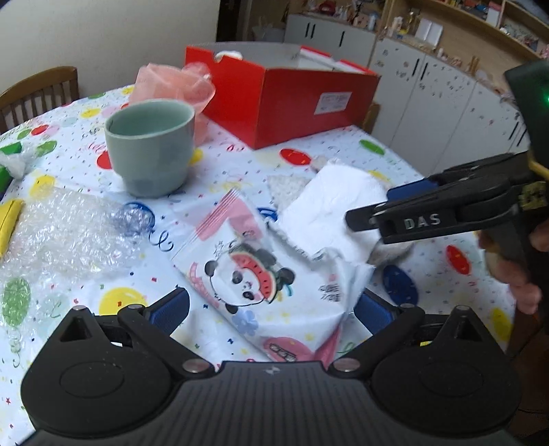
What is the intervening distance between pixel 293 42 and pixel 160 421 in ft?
8.98

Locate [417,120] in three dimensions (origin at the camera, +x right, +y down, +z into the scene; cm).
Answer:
(106.7, -79.5, 154.2)

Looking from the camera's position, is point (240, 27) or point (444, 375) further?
point (240, 27)

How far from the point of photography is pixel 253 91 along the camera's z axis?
0.27 meters

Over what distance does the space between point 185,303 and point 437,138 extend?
1953mm

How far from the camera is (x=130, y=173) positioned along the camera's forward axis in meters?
0.20

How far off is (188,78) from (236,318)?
0.26 meters

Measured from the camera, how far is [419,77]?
136.2 centimetres

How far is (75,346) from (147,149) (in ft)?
0.55

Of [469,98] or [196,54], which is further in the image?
[469,98]

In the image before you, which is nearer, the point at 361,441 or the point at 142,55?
the point at 361,441

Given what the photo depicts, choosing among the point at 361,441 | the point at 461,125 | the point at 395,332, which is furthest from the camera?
the point at 461,125

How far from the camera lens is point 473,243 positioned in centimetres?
26.8

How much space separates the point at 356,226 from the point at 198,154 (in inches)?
8.09

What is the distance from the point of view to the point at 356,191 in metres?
0.24

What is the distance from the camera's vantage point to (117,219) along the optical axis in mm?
202

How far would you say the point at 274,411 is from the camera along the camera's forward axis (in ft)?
0.14

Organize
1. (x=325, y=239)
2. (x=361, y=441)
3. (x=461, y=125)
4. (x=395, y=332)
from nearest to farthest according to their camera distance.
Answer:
(x=361, y=441) → (x=395, y=332) → (x=325, y=239) → (x=461, y=125)

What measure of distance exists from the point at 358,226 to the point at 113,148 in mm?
211

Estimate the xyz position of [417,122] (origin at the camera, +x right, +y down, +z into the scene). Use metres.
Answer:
(1.071, -0.781, 1.548)

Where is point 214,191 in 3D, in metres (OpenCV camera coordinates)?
(-0.057, -0.037, 0.252)

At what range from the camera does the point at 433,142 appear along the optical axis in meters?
1.51

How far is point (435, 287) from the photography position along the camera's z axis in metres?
0.21
